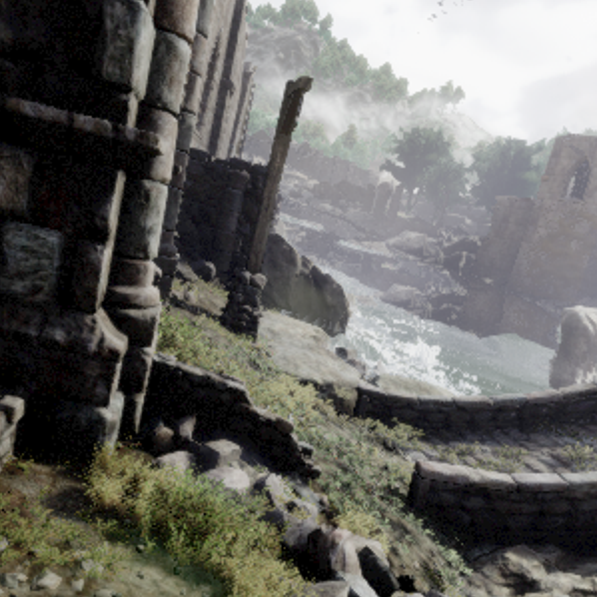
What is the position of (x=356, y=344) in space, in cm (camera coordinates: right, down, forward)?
(190, 167, 2148)

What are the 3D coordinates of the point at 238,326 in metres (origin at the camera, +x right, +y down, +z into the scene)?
(-1.21, 0.63, 12.63)

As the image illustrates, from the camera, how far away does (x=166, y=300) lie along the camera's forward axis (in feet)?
38.2

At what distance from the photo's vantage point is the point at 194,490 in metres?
5.52

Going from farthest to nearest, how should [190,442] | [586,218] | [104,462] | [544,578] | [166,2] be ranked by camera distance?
[586,218] → [544,578] → [190,442] → [166,2] → [104,462]

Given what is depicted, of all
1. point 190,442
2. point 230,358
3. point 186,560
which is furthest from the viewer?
point 230,358

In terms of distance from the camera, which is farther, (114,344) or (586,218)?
(586,218)

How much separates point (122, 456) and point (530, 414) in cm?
922

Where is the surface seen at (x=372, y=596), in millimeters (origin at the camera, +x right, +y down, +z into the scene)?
(612, 2498, 5076)

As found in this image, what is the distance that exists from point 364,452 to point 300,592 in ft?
14.2

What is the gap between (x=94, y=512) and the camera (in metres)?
4.74

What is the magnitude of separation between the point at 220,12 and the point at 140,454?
1782 cm

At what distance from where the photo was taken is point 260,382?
10570 mm

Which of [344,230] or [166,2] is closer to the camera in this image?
[166,2]

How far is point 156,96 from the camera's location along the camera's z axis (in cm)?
595

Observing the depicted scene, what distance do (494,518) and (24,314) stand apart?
671cm

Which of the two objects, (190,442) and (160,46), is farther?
(190,442)

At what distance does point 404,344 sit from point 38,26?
948 inches

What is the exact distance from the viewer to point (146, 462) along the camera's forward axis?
19.5 ft

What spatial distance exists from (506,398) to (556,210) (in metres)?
39.6

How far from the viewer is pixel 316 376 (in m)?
12.6

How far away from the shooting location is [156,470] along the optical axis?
572cm

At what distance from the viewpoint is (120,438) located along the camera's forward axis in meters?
6.17
